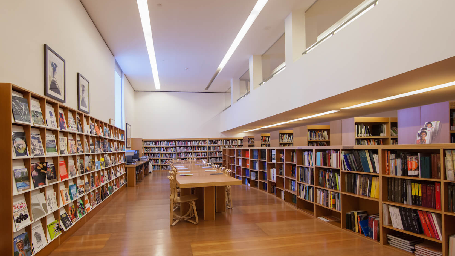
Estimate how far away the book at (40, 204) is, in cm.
262.9
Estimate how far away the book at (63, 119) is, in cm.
334.2
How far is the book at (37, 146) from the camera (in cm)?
265.2
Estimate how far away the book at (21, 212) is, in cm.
230.7
